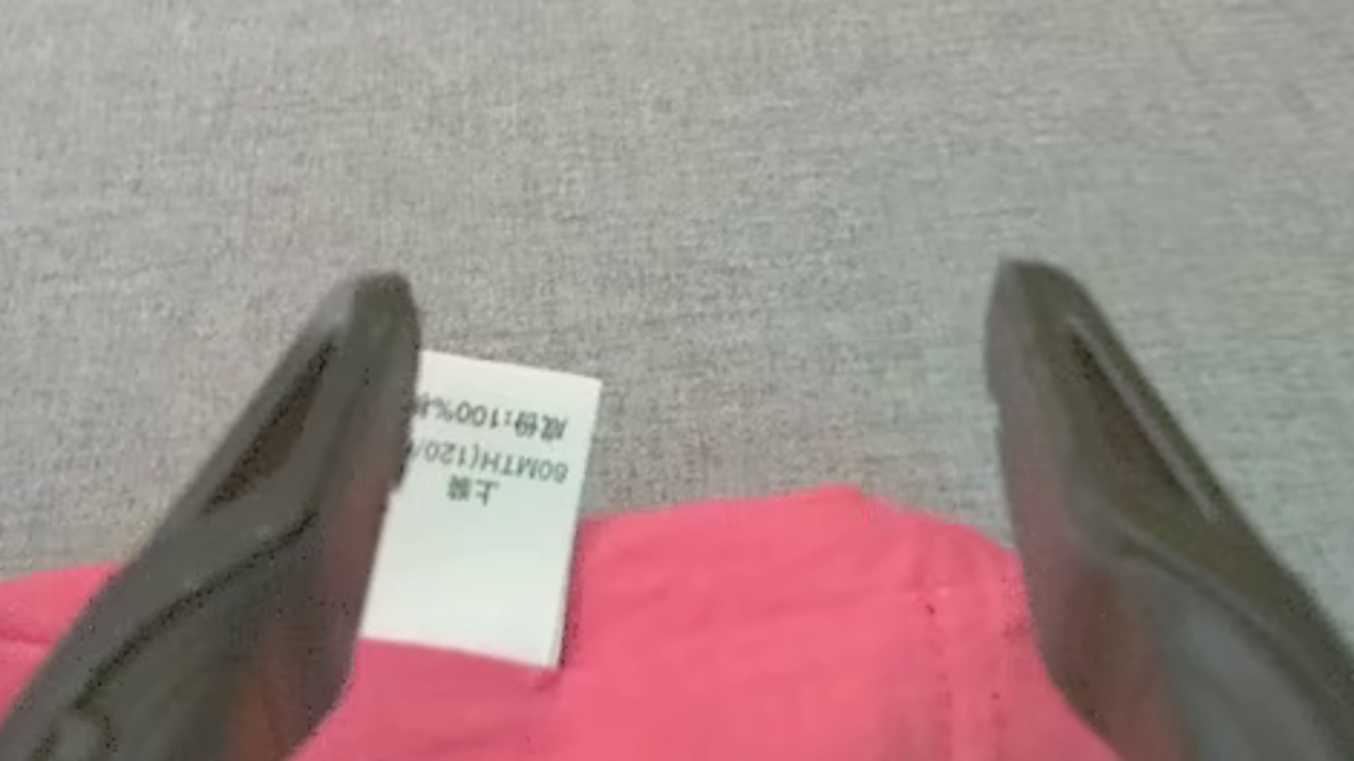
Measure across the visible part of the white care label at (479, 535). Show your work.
True size: about 3.6 cm
Edges: (460, 653), (509, 363)
Apparent size = sqrt((509 - 460)^2 + (653 - 363)^2) = 294 px
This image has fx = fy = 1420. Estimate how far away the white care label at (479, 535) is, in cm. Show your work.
Distance = focal length * true size / apparent size = 1420 * 3.6 / 294 = 17.4 cm
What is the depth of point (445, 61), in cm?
23.4
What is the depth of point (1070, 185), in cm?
20.7
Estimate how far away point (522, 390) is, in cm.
17.6
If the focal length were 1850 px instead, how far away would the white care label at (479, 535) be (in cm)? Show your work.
Distance = focal length * true size / apparent size = 1850 * 3.6 / 294 = 22.7 cm
